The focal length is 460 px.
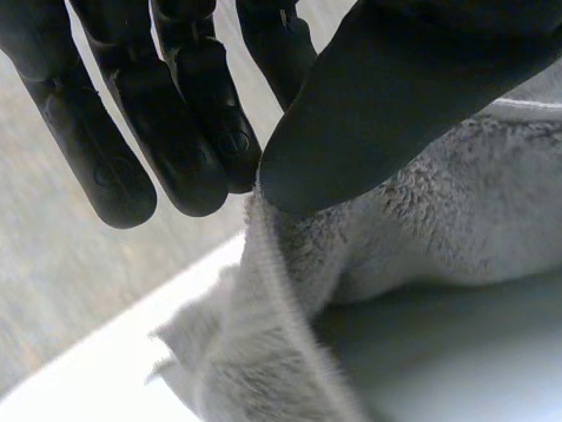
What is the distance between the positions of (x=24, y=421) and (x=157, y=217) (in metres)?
0.284

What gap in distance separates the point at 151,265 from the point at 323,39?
402 mm

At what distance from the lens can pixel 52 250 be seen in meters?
0.581

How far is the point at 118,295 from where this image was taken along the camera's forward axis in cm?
61.4

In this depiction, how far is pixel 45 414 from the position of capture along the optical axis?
0.444m

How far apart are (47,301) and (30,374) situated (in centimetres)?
10.2

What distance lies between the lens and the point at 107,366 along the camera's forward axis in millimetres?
466

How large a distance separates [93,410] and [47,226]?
27.8 centimetres

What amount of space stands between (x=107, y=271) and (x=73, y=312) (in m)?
0.071

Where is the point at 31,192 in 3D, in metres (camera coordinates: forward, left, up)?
(0.566, 0.317, 0.023)

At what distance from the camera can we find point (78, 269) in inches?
23.38

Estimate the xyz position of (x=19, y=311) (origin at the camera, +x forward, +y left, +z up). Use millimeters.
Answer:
(576, 341, -132)

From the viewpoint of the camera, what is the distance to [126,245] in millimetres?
611

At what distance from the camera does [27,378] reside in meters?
0.583

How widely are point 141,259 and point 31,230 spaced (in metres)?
0.145

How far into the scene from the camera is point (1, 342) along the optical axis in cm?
57.3

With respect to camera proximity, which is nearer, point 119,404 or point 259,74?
point 119,404

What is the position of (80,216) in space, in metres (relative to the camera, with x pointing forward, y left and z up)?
(0.588, 0.262, -0.007)

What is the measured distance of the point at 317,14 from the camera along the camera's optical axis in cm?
66.3
